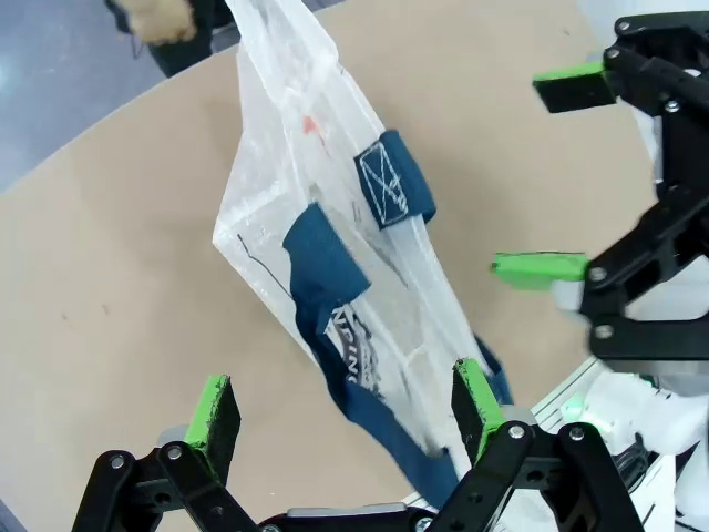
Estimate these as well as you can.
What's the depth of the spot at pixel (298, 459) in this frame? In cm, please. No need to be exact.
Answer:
Roughly 45 cm.
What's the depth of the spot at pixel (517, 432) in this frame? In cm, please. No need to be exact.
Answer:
Roughly 10 cm.
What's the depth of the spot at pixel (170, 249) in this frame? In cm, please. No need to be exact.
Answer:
Roughly 39 cm.
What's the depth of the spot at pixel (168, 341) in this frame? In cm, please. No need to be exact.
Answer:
Roughly 40 cm.
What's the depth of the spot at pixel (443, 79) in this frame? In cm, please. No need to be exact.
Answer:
Roughly 45 cm.
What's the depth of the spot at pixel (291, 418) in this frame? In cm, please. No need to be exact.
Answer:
Roughly 44 cm.
